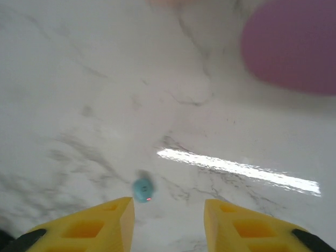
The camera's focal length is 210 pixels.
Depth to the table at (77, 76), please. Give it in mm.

187 mm

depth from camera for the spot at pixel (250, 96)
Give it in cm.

12.8 cm

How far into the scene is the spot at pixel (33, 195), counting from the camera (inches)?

11.8 in

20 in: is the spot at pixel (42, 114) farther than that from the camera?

nope

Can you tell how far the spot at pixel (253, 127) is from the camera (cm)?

13.3 cm

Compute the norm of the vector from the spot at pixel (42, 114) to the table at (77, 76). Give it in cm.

7.7 cm

